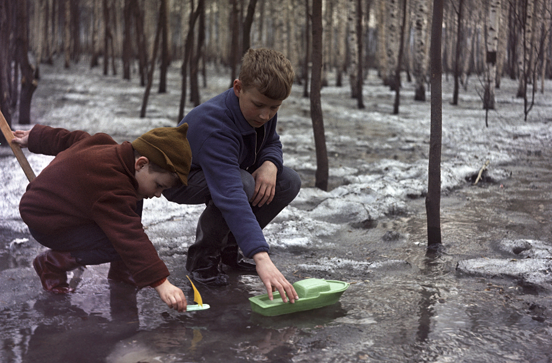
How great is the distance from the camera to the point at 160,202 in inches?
147

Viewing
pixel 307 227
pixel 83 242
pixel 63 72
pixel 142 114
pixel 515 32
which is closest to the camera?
pixel 83 242

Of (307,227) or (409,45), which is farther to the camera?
(409,45)

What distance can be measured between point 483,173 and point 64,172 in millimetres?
4012

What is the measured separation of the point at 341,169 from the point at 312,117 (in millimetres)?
1203

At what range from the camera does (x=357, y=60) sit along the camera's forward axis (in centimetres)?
1196

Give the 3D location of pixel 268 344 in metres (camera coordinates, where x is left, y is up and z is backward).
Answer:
(0.03, -0.61, -1.73)

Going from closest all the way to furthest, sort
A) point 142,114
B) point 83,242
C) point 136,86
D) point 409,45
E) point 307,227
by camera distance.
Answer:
point 83,242 < point 307,227 < point 142,114 < point 136,86 < point 409,45

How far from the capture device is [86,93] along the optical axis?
1121 centimetres

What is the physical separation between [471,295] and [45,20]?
63.6 ft

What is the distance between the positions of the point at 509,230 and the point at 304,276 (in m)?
1.55

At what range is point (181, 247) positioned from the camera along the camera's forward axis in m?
2.86

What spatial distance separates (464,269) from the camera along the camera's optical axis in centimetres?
242

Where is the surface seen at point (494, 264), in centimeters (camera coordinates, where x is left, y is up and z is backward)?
(-116, -44, -245)

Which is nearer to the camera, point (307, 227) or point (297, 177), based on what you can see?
point (297, 177)

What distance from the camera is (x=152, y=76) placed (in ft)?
26.7

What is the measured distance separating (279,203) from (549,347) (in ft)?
4.46

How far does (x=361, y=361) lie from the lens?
159 centimetres

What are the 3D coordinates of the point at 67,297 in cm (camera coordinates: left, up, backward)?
(96, -53, -213)

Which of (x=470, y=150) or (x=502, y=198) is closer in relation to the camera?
(x=502, y=198)

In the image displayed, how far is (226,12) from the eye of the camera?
2506cm

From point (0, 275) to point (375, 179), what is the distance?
331 centimetres

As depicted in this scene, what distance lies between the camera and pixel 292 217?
3412 mm
